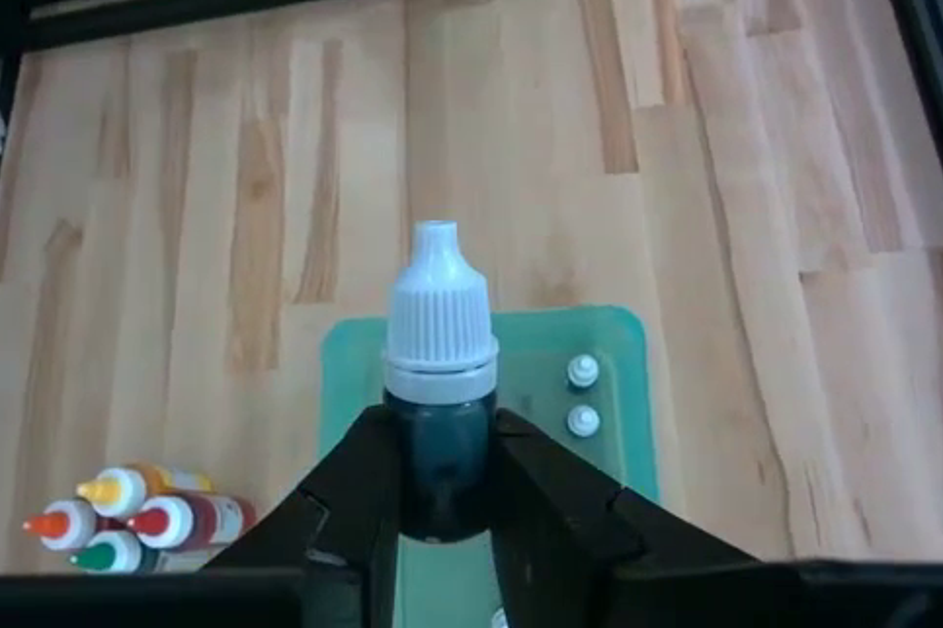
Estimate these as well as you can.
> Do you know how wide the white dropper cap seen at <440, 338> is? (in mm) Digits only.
15
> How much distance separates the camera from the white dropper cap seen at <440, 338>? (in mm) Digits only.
90
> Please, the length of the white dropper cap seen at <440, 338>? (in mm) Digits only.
27
